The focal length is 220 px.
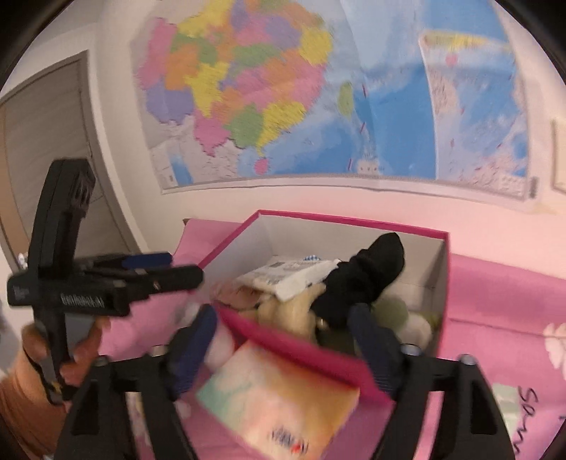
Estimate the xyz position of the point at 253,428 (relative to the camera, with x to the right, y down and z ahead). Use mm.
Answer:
(-24, 139, 124)

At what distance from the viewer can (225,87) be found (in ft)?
0.95

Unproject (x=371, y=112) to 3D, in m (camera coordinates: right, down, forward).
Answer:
(0.100, -0.159, 0.205)

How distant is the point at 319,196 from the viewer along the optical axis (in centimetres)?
32.2

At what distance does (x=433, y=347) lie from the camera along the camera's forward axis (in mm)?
125

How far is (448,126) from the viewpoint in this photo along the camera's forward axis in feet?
0.53

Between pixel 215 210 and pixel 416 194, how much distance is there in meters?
0.44

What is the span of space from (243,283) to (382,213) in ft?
0.70

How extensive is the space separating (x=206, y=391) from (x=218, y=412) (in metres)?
0.03

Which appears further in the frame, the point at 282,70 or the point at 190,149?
the point at 190,149

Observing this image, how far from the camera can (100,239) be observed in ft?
3.16

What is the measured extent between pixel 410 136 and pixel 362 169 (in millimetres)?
79

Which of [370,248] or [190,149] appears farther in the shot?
[190,149]

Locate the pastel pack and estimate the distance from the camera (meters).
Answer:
[279, 400], 0.143 meters

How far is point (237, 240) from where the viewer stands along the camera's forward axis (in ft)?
1.03

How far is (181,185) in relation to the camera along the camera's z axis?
0.55 meters

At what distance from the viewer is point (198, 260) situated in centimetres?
48.4
